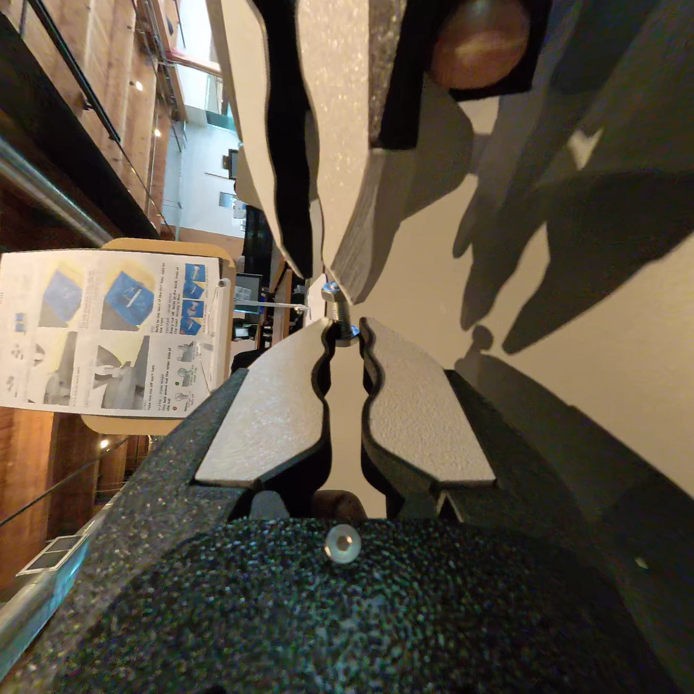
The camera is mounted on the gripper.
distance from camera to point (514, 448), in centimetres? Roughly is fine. 7
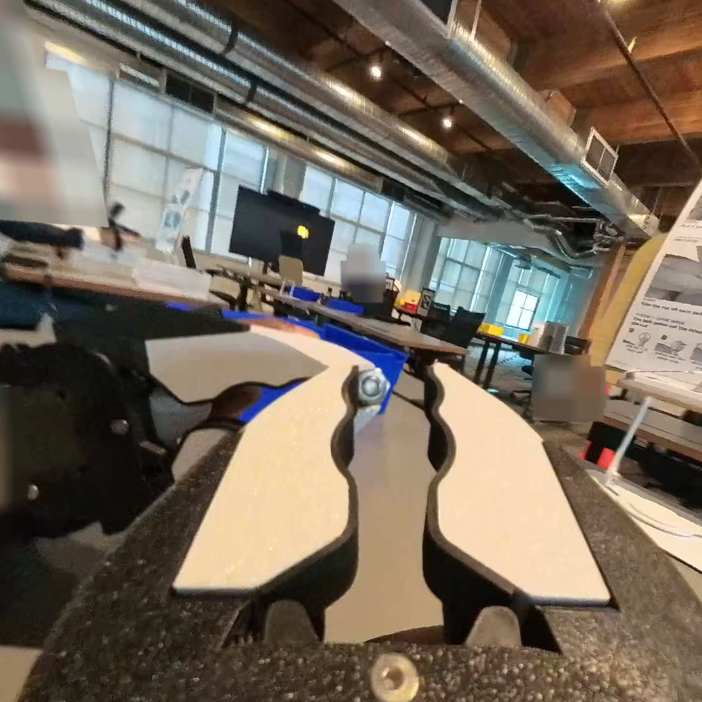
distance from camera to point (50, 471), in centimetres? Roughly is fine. 17
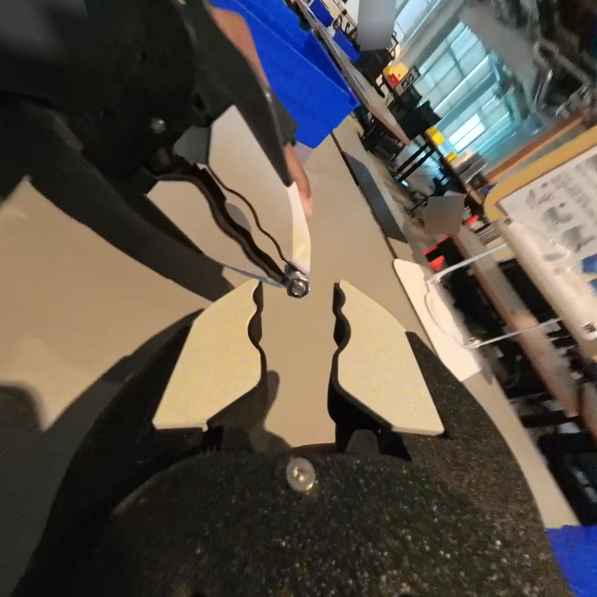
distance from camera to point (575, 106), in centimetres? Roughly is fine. 457
